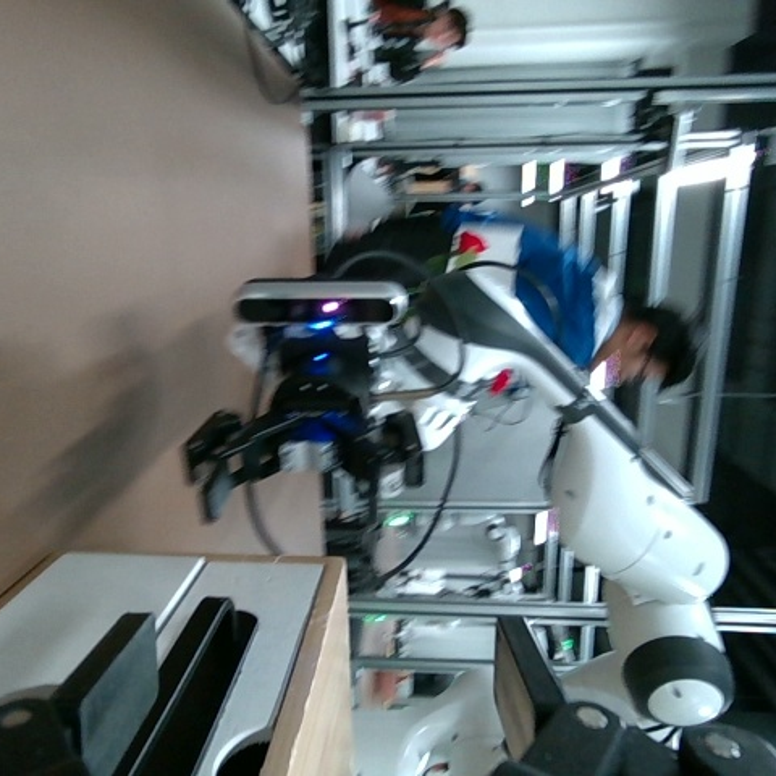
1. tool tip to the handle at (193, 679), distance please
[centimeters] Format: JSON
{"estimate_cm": 14.4}
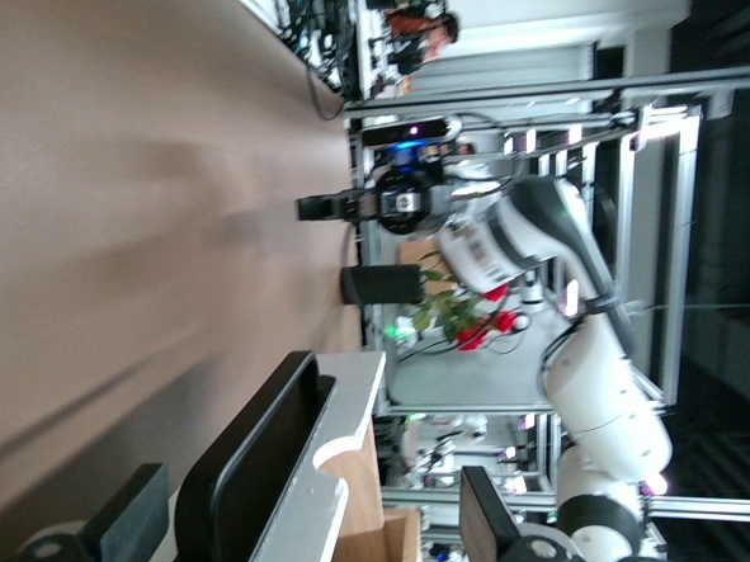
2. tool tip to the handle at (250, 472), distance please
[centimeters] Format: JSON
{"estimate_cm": 6.6}
